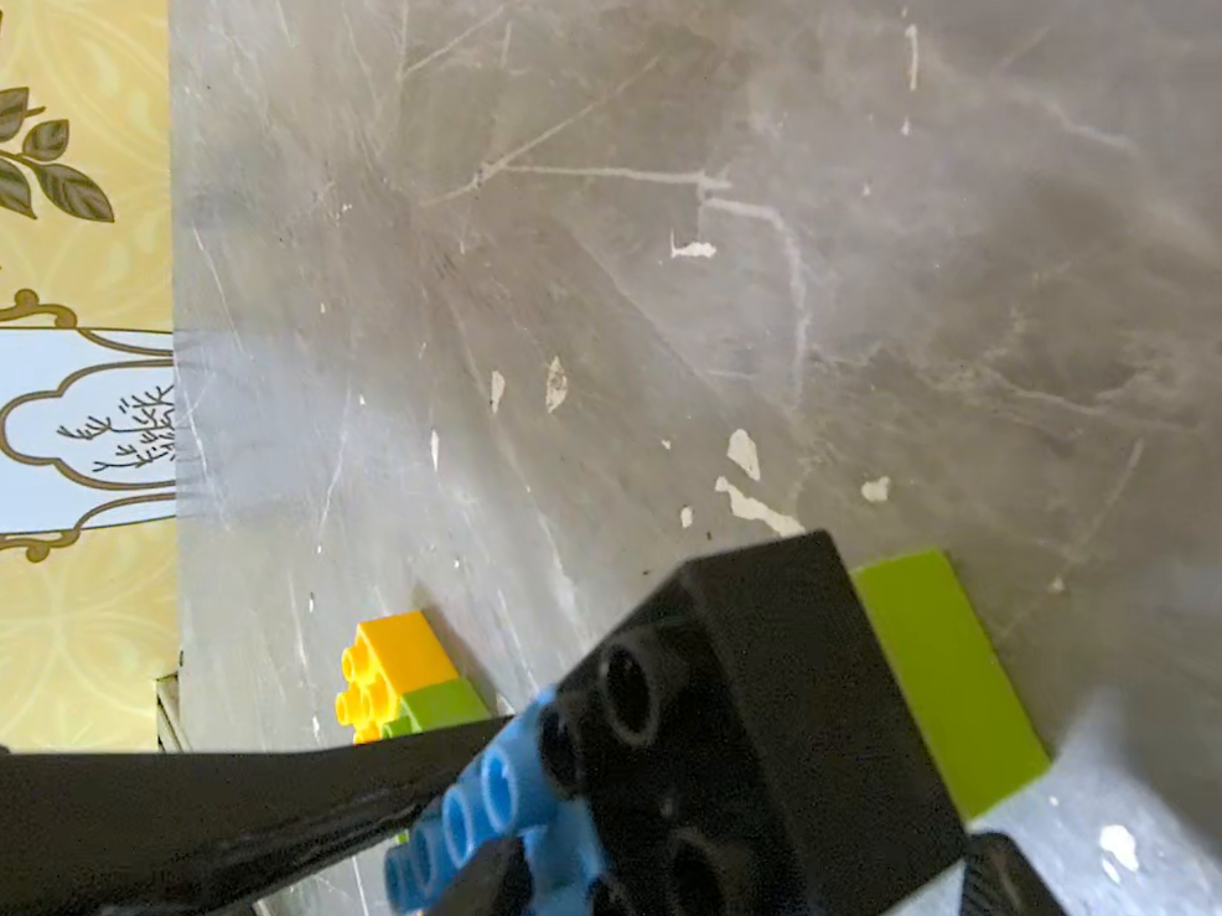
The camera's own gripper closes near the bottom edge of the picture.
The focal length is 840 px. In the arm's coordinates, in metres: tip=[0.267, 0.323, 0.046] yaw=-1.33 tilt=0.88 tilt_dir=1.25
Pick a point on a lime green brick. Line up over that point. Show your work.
Lime green brick: pixel (933, 641)
Where the gripper would land: (947, 757)
Gap right in the picture ~ 0.005 m
Gap up in the picture ~ 0.020 m
Picture right, in the arm's axes = (cos(yaw), sin(yaw)) = (cos(-1.33), sin(-1.33)) = (0.238, -0.971)
Picture up, in the arm's axes = (-sin(yaw), cos(yaw)) = (0.971, 0.238)
Move = gap right * picture right + gap up * picture up = 0.005 * (0.238, -0.971) + 0.020 * (0.971, 0.238) = (0.021, 0.000) m
Target = tip + move = (0.267, 0.323) + (0.021, 0.000) = (0.288, 0.323) m
Distance to move = sqrt(0.021**2 + 0.000**2) = 0.021 m
Lined up before the move (within 0.02 m)? 0.021 >= 0.02, so no
